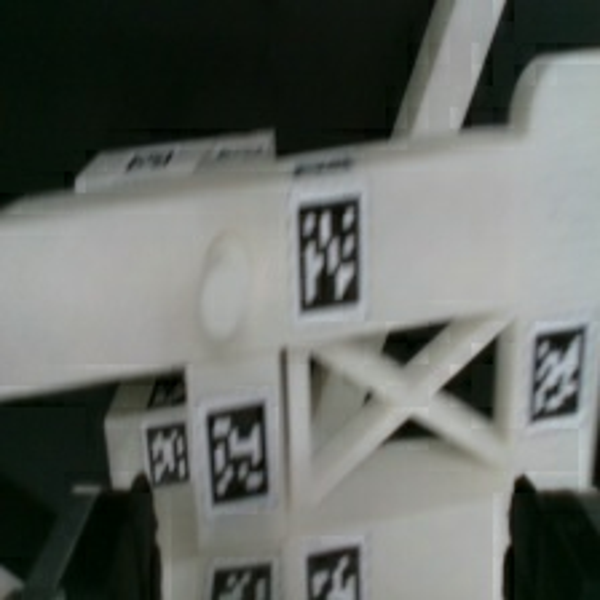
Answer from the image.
As seen in the photo, which lies farther from the camera: pixel <76, 95> or pixel <247, 475>?
[A] pixel <76, 95> [B] pixel <247, 475>
A
Does pixel <220, 279> appear closer to the camera than pixel <239, 38> in this picture?
[A] Yes [B] No
A
Distance of pixel <304, 341> from the lens?
[A] 143 mm [B] 68 mm
A
Is the camera more than 80 mm away from pixel <204, 196>?
[A] No [B] Yes
B
How distant is pixel <204, 196> from pixel <247, 475>?
[A] 128 mm [B] 85 mm [C] 57 mm
C
What is the direct line distance between pixel <239, 38> and pixel <304, 341>?
[A] 114 mm [B] 239 mm
A
How far from the camera would you say pixel <526, 384> is?
[A] 580 mm [B] 85 mm [C] 306 mm [D] 161 mm
D
